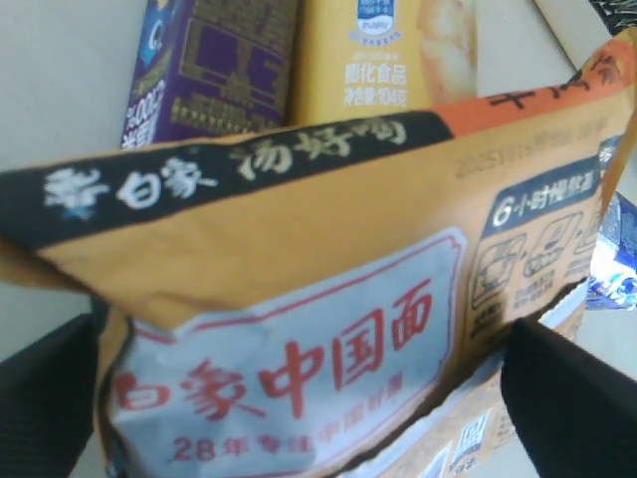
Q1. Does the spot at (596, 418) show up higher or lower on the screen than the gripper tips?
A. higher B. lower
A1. B

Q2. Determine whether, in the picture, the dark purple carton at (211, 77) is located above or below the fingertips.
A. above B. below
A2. A

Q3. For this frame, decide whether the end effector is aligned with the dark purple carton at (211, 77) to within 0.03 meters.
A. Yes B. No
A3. B

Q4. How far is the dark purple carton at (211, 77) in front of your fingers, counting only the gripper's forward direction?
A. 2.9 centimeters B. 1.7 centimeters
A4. B

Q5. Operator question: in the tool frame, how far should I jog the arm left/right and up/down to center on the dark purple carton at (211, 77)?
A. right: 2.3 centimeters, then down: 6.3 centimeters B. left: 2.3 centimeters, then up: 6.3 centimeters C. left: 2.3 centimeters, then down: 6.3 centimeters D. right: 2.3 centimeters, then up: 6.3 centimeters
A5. B

